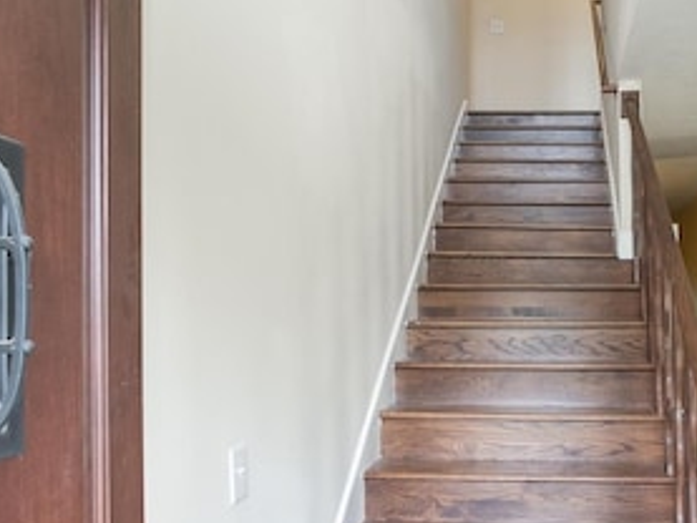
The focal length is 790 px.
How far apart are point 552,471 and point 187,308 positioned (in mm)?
1731

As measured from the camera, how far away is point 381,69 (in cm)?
316

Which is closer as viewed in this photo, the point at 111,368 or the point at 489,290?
the point at 111,368

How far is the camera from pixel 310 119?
2.27 metres

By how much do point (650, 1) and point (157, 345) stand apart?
8.12 feet

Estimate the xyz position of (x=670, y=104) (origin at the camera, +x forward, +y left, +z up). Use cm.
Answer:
(434, -184, 91)

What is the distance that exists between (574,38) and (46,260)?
22.3 feet

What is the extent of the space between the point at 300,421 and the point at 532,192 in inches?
115

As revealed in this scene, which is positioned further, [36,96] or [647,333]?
[647,333]

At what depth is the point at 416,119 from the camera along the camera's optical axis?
12.9 ft

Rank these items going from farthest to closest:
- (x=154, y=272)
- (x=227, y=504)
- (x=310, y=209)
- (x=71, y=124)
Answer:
(x=310, y=209)
(x=227, y=504)
(x=154, y=272)
(x=71, y=124)

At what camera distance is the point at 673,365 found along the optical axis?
2560 millimetres

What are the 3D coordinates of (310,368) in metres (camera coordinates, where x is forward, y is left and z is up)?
(2.26, 0.09, -0.30)

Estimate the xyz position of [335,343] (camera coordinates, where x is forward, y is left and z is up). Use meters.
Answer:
(2.52, 0.03, -0.26)

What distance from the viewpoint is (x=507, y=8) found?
23.1 ft

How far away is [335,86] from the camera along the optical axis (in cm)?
253

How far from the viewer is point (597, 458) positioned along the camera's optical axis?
9.18ft

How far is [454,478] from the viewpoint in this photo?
2.69m

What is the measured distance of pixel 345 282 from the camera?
2.64 m

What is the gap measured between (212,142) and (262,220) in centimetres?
30

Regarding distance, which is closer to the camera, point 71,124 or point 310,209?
point 71,124

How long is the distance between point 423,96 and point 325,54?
1.82m

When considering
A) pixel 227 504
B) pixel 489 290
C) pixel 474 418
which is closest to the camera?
pixel 227 504
